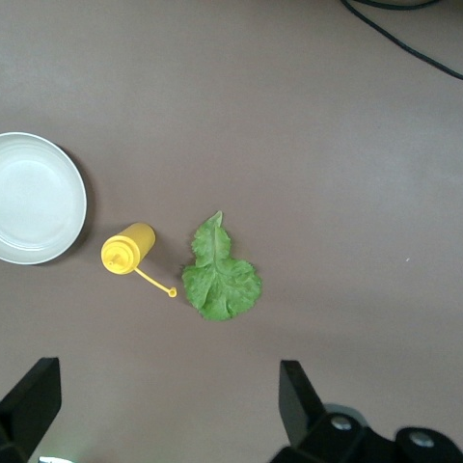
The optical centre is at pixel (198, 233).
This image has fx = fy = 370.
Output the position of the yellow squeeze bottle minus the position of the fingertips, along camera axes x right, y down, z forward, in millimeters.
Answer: (-75, -39, 270)
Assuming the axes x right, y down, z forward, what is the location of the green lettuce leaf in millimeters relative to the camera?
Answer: (37, 80, 579)
